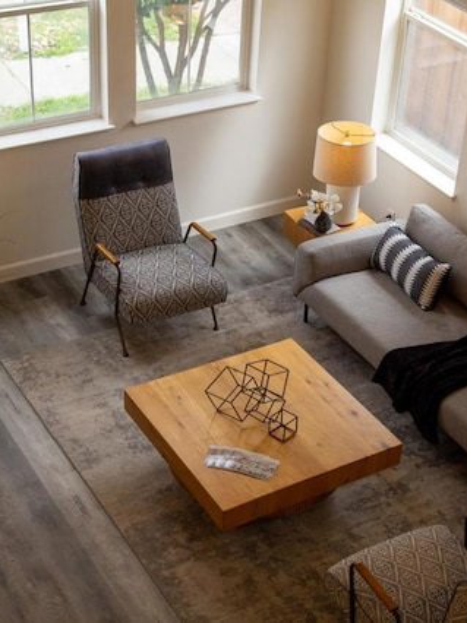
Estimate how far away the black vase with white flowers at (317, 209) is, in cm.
748.8
